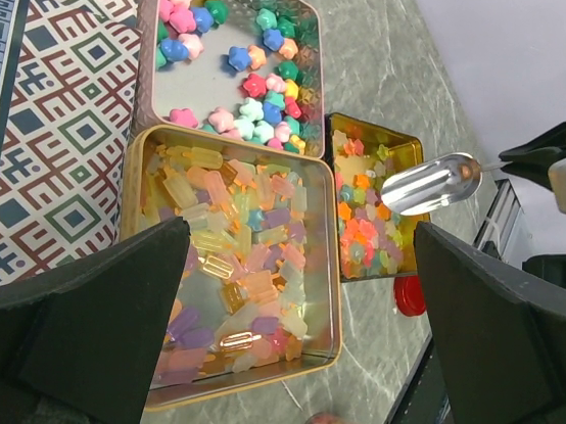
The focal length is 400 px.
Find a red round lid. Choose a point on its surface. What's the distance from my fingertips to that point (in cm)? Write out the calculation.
Where the fingertips would meet: at (300, 228), depth ≈ 14.9 cm
Red round lid: at (410, 298), depth ≈ 50.5 cm
Forward = object depth − fingertip depth = 50.5 − 14.9 = 35.6 cm
Right of the fingertips ≈ 12.5 cm
Down from the fingertips ≈ 13.1 cm
Distance = √(forward² + right² + down²) = √(35.6² + 12.5² + 13.1²) = 39.9 cm
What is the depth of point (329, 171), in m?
0.377
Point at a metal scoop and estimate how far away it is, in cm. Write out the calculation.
Pixel: (443, 181)
Edge pixels: (384, 202), (481, 168)
Span in the image = √((481 − 384)² + (202 − 168)²) = 103 px
Physical span ≈ 11.4 cm
Depth = focal length × physical span ÷ span in the image = 400 × 11.4 ÷ 103 = 44.3 cm
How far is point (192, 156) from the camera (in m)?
0.321
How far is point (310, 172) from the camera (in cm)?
38.5
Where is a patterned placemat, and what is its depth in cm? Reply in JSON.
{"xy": [64, 65], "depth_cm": 28.5}
